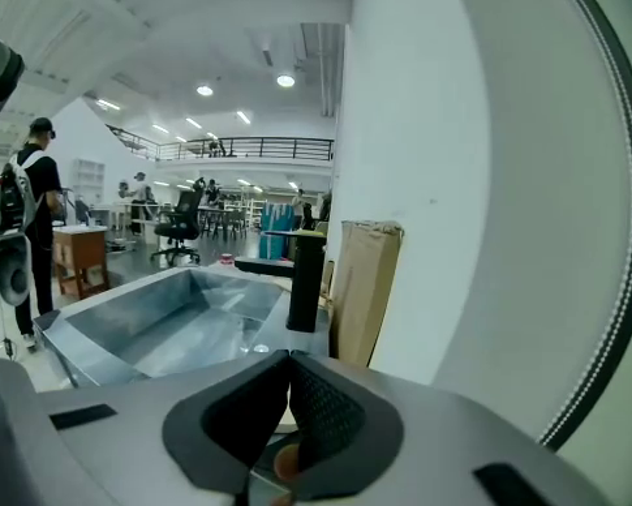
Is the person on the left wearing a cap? Yes, a dark cap.
Need the closer of the point at [395, 347] and the point at [189, 305] to the camera. The point at [395, 347] is nearer.
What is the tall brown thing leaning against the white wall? A cardboard box.
Checking: how far is the black faucet at [302, 279] from my camera right now? [cm] It's about 32.4 centimeters away.
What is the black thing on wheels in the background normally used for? It's an office chair, used for sitting on at a desk.
If I drew a straight line from the black faucet at [302, 279] to the point at [189, 305], how long would it be? [cm] Best guess: 48.4 centimeters.
